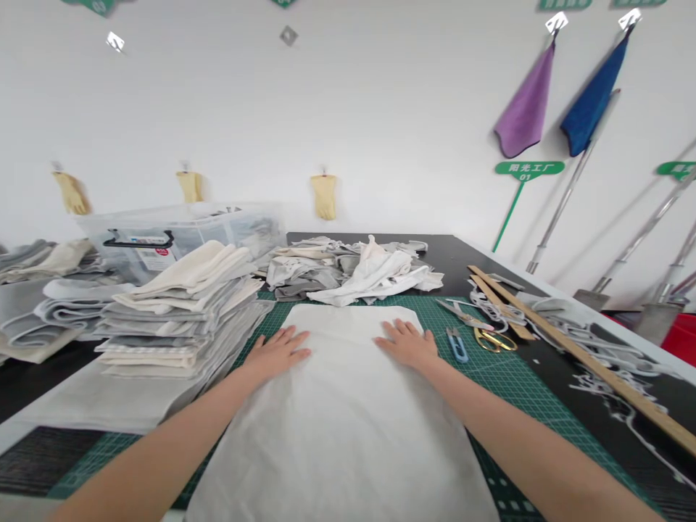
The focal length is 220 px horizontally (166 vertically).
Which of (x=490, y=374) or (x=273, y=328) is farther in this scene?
(x=273, y=328)

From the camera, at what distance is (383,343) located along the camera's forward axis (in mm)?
428

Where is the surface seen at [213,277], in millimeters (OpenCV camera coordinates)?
(-223, 37, 364)

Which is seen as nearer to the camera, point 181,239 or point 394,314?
point 394,314

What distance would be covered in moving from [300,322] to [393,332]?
203 mm

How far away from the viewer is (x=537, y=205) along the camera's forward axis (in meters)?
1.213

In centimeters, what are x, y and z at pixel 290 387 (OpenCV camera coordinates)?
(-8.9, 25.8, 34.3)

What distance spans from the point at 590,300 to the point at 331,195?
66.85 inches

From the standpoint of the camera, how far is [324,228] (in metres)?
1.380

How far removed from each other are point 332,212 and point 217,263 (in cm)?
91.5

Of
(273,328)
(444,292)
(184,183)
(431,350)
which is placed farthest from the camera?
(184,183)

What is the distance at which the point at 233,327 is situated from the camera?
1.489 ft

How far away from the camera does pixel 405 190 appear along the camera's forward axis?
3.751 ft

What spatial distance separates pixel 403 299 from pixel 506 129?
112.2 cm

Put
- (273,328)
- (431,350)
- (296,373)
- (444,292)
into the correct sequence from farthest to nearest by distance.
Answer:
(444,292) > (273,328) > (431,350) > (296,373)

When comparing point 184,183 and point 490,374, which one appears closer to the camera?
point 490,374

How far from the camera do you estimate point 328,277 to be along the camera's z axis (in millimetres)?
683

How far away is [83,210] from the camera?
1.514 meters

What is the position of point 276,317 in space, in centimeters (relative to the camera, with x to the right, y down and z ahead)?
(-17.0, 17.5, 52.1)

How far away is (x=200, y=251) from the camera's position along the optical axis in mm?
457

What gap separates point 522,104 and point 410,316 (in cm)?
124.5

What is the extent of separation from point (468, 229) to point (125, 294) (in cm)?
142.0

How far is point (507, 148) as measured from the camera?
1.060 metres
